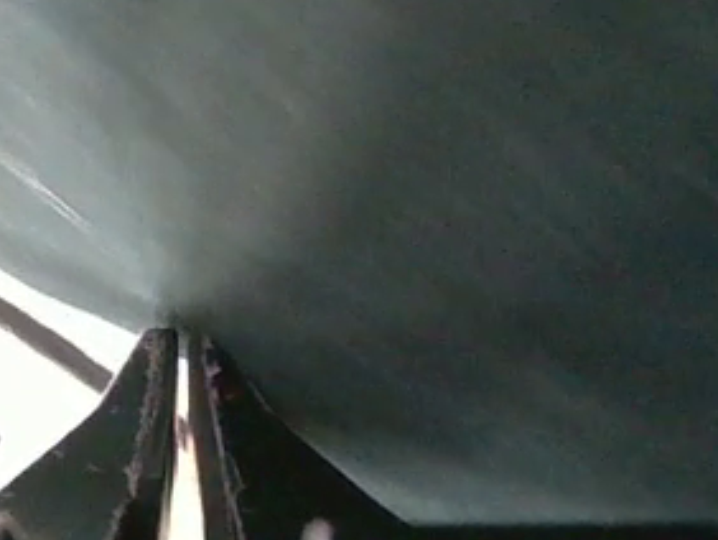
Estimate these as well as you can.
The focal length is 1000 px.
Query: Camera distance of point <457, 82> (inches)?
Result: 2.5
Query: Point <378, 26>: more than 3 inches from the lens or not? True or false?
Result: False.
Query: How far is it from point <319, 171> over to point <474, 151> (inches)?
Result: 0.7
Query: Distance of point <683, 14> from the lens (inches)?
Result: 2.0
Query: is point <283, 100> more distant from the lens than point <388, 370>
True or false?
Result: False.
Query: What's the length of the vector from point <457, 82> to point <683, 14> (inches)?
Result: 0.7
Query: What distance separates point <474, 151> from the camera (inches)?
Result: 2.7
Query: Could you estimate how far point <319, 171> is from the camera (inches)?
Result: 3.3
